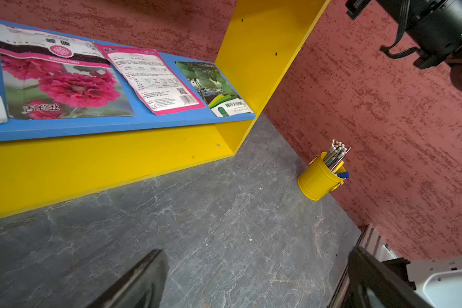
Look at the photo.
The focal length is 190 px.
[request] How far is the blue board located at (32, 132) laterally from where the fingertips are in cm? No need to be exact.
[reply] Left by 23 centimeters.
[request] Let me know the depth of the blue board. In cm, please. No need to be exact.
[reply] About 19 centimeters.
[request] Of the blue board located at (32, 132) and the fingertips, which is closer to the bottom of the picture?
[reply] The fingertips.
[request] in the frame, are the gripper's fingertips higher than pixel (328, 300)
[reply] Yes.
